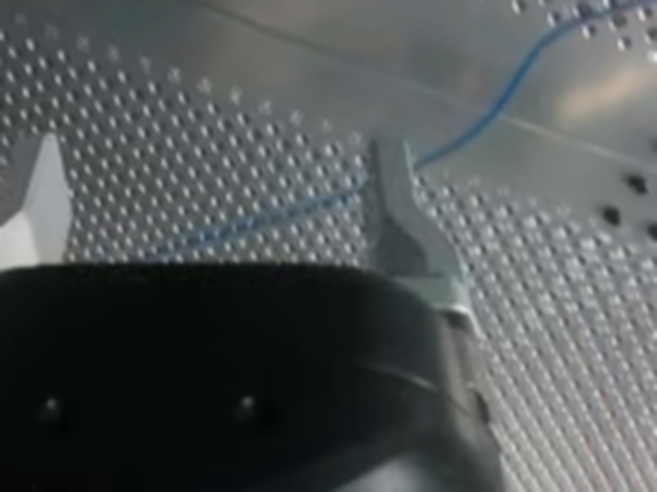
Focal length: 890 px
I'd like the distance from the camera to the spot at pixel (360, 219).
Roughly 60.5 centimetres
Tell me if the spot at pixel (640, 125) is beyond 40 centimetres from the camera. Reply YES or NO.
YES
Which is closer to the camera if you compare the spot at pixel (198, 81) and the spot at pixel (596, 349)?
The spot at pixel (198, 81)
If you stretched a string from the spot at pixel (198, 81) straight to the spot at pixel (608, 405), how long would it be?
Roughly 40.2 centimetres
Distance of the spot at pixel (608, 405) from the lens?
Roughly 70.7 centimetres
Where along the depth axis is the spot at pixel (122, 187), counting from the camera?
Roughly 62.2 centimetres
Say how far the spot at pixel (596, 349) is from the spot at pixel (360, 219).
Roughly 20.1 centimetres
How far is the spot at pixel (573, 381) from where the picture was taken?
Roughly 69.4 centimetres
